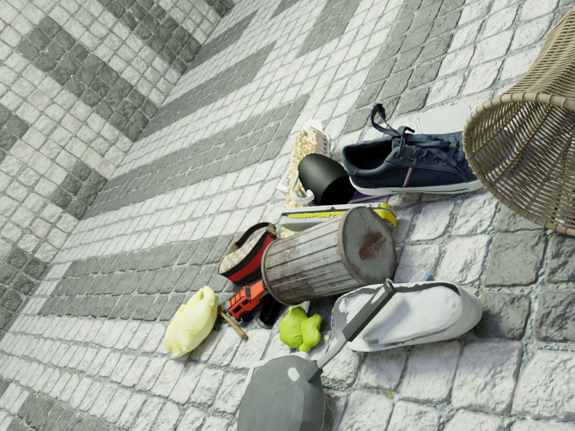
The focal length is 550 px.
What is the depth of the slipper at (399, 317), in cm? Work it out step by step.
Edges: (331, 325), (480, 301)
Real size across the view ≈ 20.9 cm
Apparent size = √((480 - 331)² + (325 - 301)²) = 151 px
Distance from the camera = focal length × real size / apparent size = 550 × 20.9 / 151 = 76.1 cm
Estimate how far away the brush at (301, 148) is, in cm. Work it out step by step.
Edges: (321, 122), (279, 233)
Real size across the view ≈ 24.1 cm
Apparent size = √((321 - 279)² + (233 - 122)²) = 119 px
Distance from the camera = focal length × real size / apparent size = 550 × 24.1 / 119 = 111.4 cm
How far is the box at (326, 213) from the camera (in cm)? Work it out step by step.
Edges: (279, 219), (396, 214)
Real size across the view ≈ 20.6 cm
Apparent size = √((396 - 279)² + (219 - 214)²) = 117 px
Distance from the camera = focal length × real size / apparent size = 550 × 20.6 / 117 = 96.8 cm
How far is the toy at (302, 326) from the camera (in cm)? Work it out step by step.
Edges: (299, 306), (299, 351)
Real size across the view ≈ 7.6 cm
Apparent size = 351 - 306 = 45 px
Distance from the camera = focal length × real size / apparent size = 550 × 7.6 / 45 = 92.9 cm
